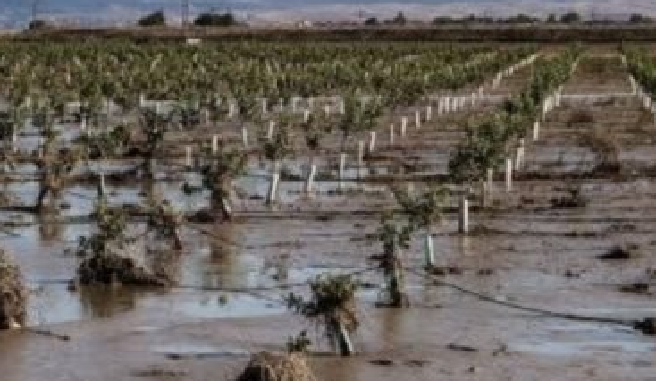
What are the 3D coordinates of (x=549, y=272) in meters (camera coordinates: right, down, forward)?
(2.30, 0.85, 19.39)

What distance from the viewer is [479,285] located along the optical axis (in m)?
18.4

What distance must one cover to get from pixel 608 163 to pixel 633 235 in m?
8.28

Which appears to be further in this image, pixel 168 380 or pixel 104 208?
pixel 104 208

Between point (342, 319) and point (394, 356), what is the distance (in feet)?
1.63

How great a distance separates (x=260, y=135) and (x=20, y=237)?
10.6 meters

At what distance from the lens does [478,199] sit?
25.4m

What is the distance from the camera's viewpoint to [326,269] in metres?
19.6

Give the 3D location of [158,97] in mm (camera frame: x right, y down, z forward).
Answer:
(-4234, -2320, 46890)

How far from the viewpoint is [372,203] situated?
25.8 m

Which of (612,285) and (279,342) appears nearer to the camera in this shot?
(279,342)

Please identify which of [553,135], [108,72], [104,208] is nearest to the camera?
[104,208]

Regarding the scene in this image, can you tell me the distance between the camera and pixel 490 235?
72.8 feet

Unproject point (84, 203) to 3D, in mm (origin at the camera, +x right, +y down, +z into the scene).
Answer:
(-3391, 173, 26303)

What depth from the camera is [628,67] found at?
2676 inches

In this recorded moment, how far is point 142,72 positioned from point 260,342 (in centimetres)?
4140

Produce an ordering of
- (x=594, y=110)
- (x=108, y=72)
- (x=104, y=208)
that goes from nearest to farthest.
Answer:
(x=104, y=208) < (x=594, y=110) < (x=108, y=72)

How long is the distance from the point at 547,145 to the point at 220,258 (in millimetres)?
16027

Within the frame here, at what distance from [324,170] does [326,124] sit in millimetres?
3392

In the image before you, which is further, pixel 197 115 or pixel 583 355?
pixel 197 115

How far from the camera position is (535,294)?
17.9 metres

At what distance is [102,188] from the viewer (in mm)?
26463

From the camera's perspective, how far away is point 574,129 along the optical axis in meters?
39.8
